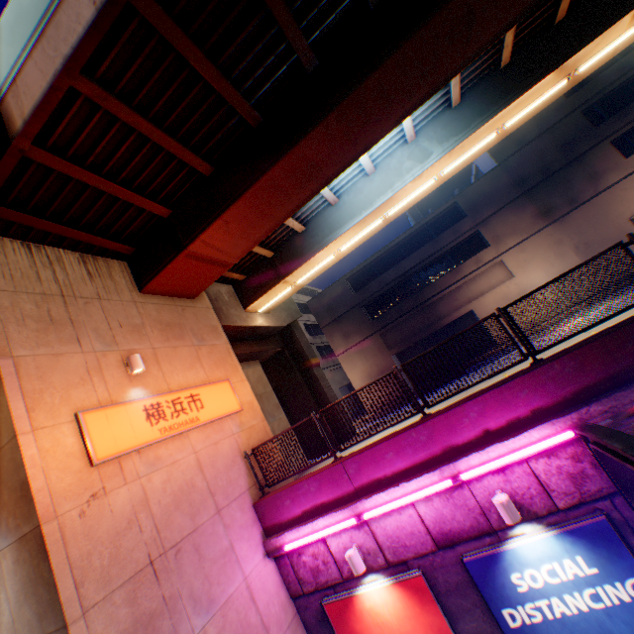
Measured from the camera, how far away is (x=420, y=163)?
454 inches

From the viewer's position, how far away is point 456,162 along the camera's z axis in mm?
11969

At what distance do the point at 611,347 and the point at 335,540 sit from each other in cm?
694

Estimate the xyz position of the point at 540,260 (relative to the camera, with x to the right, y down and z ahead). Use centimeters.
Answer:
(1646, -420, 2336)

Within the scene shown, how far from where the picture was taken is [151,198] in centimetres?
857

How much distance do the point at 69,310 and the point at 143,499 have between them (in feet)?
14.9

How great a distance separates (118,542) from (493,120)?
15252 millimetres

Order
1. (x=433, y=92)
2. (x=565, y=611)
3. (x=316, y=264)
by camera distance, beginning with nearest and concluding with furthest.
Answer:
(x=565, y=611) < (x=433, y=92) < (x=316, y=264)

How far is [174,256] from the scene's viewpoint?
891 centimetres

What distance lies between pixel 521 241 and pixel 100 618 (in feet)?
94.0

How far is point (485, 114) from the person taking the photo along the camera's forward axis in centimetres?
1072

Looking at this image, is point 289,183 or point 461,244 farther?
point 461,244

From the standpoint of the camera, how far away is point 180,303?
10625mm

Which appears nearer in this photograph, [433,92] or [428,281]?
[433,92]

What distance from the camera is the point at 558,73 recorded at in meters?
10.2

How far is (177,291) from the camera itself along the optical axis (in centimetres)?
1036

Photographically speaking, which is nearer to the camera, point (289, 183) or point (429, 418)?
point (429, 418)

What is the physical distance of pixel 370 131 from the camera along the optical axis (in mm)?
8219

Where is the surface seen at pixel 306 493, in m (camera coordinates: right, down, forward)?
(-0.26, 4.36, 7.82)

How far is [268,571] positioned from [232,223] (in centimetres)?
891

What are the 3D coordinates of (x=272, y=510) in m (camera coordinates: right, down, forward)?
(-1.14, 5.01, 8.20)

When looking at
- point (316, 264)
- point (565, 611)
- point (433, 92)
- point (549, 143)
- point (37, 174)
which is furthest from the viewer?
point (549, 143)

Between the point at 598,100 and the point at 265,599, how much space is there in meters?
33.9
